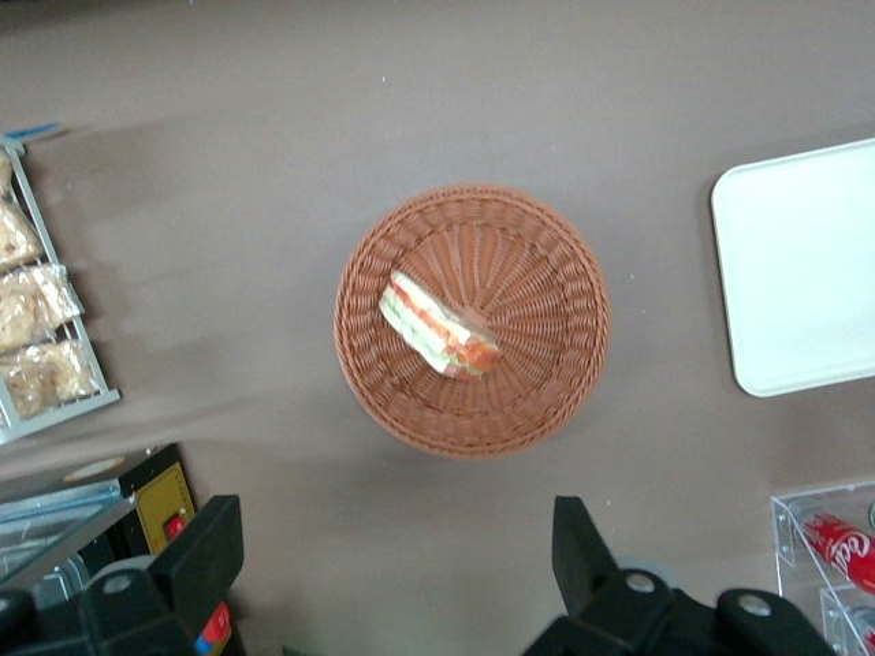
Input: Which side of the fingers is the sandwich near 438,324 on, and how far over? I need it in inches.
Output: Right 0.4 in.
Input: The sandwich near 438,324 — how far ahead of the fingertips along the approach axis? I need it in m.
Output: ~0.356 m.
